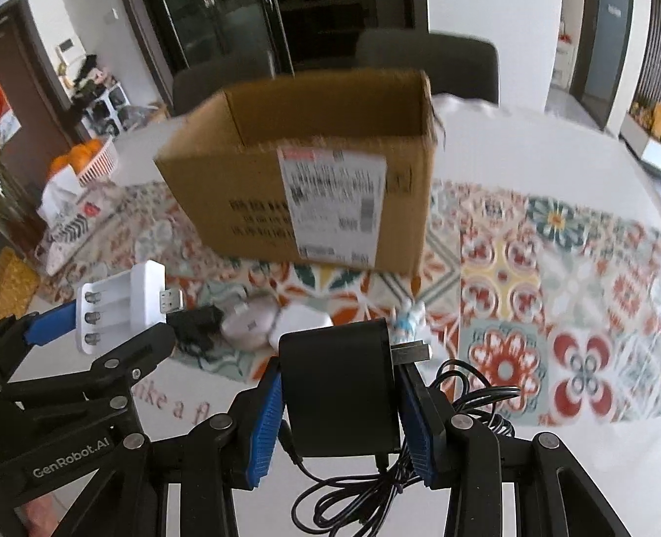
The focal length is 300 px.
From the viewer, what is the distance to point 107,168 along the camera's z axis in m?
0.58

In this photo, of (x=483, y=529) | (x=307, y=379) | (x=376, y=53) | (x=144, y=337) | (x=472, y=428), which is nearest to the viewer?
(x=483, y=529)

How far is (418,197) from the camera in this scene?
0.694 ft

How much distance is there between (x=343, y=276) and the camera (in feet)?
1.02

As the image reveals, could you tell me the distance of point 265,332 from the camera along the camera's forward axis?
10.28 inches

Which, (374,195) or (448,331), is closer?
(374,195)

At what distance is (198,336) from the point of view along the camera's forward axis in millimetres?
275

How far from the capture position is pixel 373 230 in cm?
25.4

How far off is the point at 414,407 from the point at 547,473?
43 millimetres

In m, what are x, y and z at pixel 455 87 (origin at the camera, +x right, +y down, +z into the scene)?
(0.311, -0.466, 0.622)

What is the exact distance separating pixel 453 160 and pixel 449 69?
417 mm

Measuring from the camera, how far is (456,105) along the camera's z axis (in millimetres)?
506

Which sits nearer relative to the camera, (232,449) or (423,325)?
(232,449)

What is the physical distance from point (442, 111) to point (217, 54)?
159.4cm

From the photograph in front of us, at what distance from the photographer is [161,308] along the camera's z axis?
147mm

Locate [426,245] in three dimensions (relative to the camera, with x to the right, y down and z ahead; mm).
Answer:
(104, -25, 317)

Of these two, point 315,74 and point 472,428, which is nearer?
point 472,428

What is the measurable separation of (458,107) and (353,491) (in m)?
0.62

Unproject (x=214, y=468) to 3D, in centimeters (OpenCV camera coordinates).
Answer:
(-2.6, 4.3, 5.2)

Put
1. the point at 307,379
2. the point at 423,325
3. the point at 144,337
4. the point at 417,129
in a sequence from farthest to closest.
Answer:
the point at 417,129
the point at 423,325
the point at 144,337
the point at 307,379

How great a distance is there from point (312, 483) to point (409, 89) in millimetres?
378

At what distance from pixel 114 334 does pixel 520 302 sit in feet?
1.12

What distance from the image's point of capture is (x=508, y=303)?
26.1 centimetres
